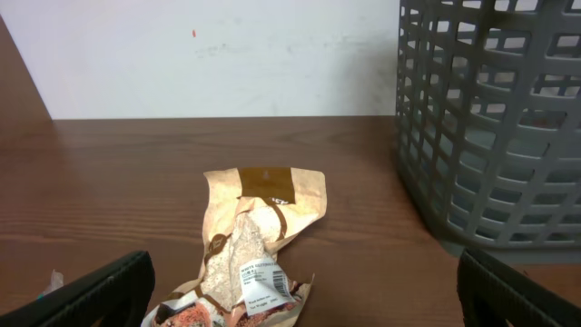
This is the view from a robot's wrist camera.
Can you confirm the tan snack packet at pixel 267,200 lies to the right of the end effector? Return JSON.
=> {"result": false}
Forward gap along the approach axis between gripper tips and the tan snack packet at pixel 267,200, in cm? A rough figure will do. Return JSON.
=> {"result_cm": 21}
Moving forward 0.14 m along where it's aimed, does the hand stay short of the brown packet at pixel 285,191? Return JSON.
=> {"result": true}
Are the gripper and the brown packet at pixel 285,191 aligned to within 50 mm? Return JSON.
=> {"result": false}
